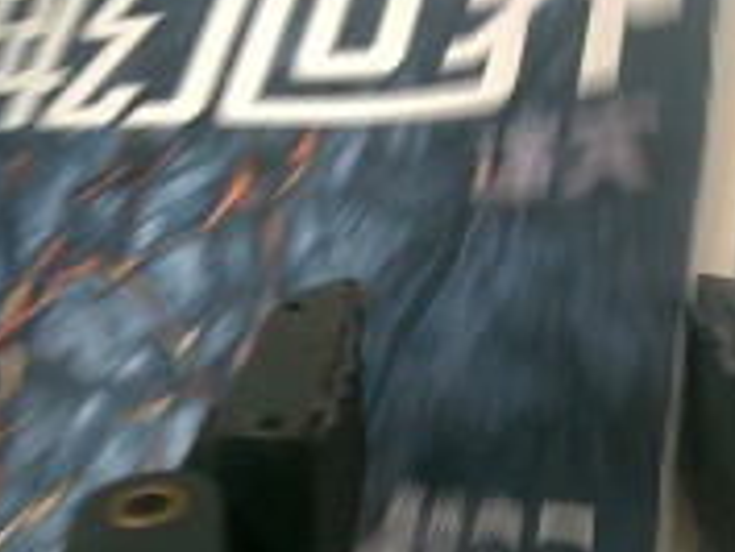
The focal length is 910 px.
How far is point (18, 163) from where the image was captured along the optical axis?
0.190m

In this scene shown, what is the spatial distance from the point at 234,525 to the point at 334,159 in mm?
77

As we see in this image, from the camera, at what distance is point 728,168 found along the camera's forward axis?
0.398ft

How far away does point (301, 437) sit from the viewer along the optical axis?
0.074m

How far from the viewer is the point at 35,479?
14.6 cm

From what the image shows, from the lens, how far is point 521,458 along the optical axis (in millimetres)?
89

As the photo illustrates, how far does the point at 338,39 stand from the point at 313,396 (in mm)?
99

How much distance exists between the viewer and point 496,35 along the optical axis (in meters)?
0.134

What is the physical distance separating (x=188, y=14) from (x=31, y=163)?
0.044 m

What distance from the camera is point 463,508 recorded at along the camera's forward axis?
3.54 inches

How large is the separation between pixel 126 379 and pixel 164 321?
0.011m

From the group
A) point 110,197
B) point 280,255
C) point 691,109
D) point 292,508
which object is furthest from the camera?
point 110,197

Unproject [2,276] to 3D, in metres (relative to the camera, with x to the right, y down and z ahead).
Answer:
(-0.068, 0.000, 0.175)

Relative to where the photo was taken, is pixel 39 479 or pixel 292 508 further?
pixel 39 479

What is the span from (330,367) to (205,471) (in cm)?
1.5

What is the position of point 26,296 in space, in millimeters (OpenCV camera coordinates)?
(-61, 4, 169)

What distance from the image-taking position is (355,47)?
0.528ft

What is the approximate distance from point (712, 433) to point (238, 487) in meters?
0.044

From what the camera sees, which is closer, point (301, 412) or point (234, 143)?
point (301, 412)

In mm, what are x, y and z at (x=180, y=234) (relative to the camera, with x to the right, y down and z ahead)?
(-31, -7, 158)

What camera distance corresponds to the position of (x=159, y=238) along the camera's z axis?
6.27 inches

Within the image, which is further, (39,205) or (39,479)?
(39,205)

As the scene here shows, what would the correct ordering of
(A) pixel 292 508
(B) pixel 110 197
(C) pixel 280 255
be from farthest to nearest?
(B) pixel 110 197, (C) pixel 280 255, (A) pixel 292 508
